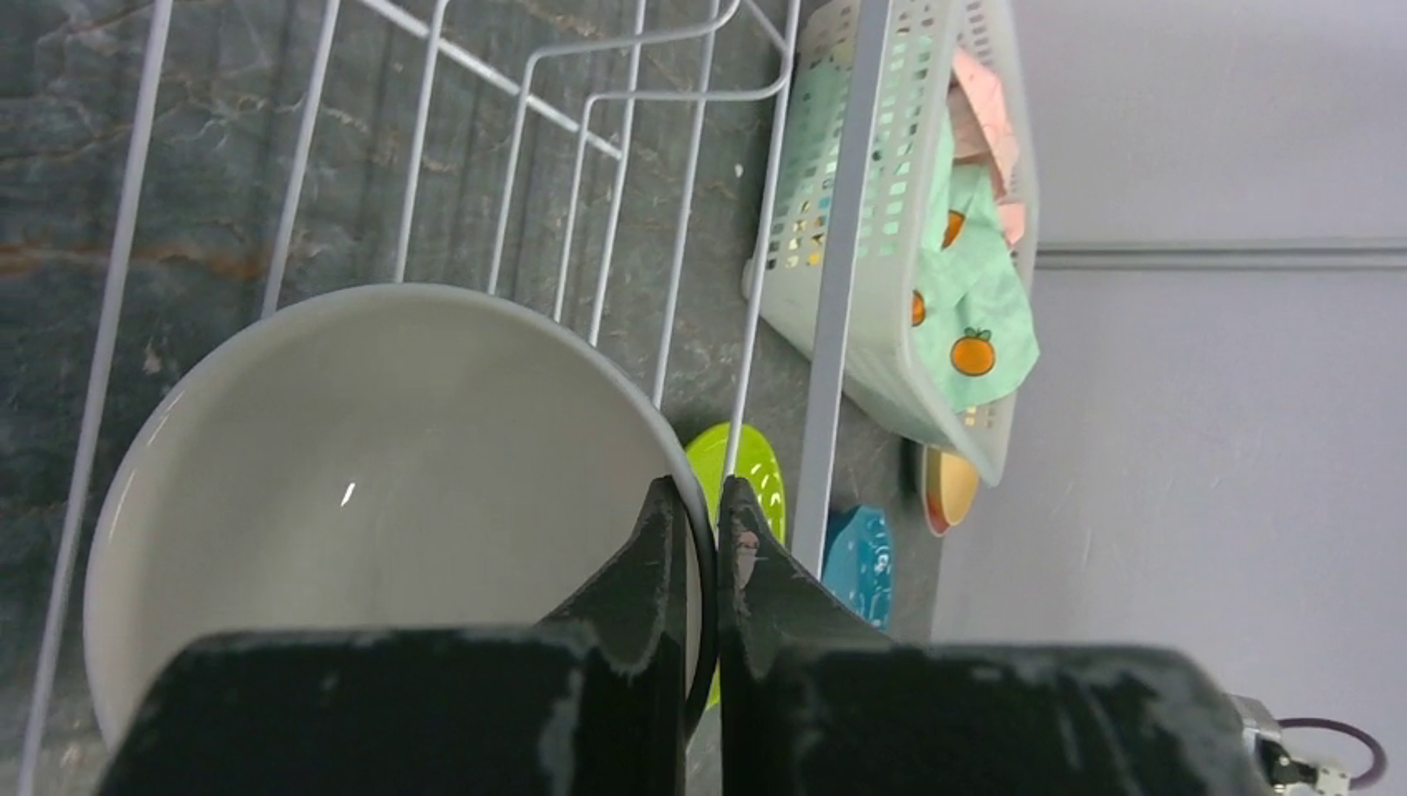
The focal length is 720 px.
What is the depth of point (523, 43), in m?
0.250
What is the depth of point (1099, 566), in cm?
85.8
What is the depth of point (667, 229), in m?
0.334
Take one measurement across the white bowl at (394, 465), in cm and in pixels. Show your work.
Physical size ≈ 10.6 cm
Opposite edges: (92, 556), (642, 397)
Apparent size = sqrt((642 - 92)^2 + (556 - 397)^2) = 573 px
